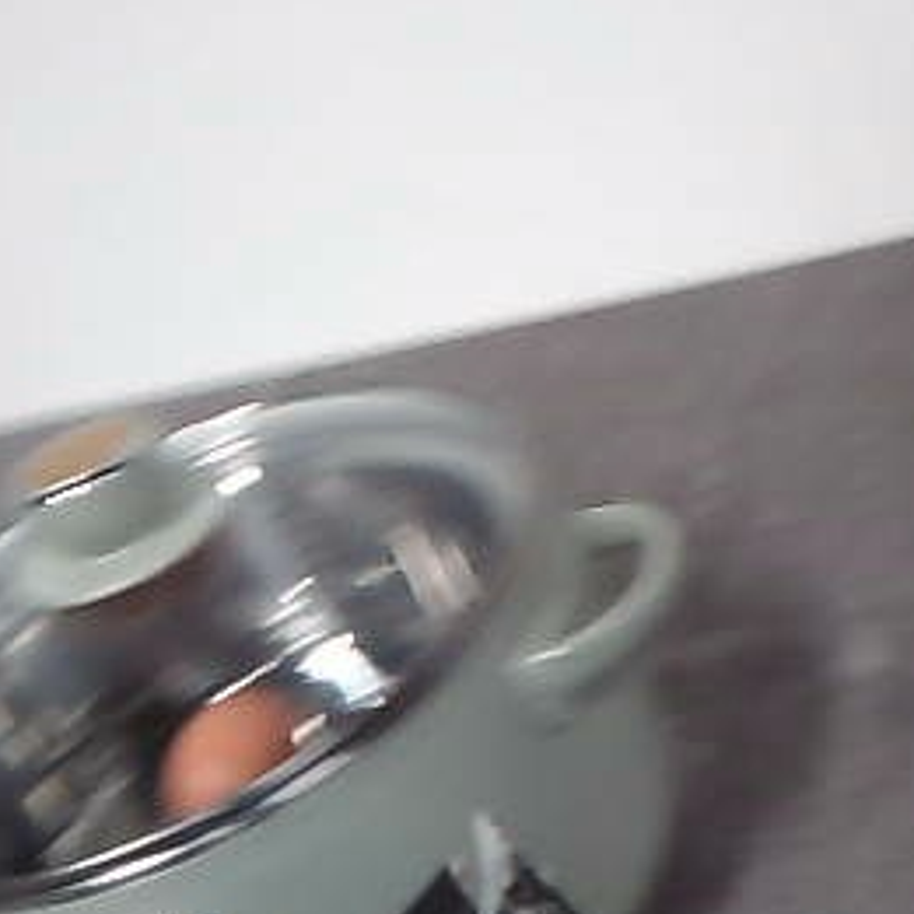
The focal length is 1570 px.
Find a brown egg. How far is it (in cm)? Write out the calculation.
Position in the image: (232, 740)
Endpoints: (159, 792), (292, 700)
Size in pixels = √((292 − 159)² + (792 − 700)²) = 162 px
Real size ≈ 5.1 cm
Depth = focal length × real size ÷ size in pixels = 1570 × 5.1 ÷ 162 = 49.4 cm
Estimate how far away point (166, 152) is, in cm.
91.5
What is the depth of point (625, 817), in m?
0.450
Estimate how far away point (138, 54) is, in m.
0.880
